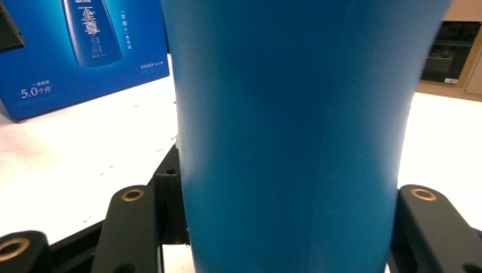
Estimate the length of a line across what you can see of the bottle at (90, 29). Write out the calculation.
True size ≈ 6.0 cm
Edge pixels: (69, 36), (112, 24)
Apparent size = sqrt((112 - 69)^2 + (36 - 24)^2) = 45 px
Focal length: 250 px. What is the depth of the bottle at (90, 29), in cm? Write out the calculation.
Depth = focal length * true size / apparent size = 250 * 6.0 / 45 = 33.3 cm
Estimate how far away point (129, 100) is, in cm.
36.2
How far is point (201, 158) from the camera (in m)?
0.056
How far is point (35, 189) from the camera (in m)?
0.194
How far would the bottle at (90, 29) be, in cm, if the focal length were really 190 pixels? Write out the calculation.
Depth = focal length * true size / apparent size = 190 * 6.0 / 45 = 25.3 cm
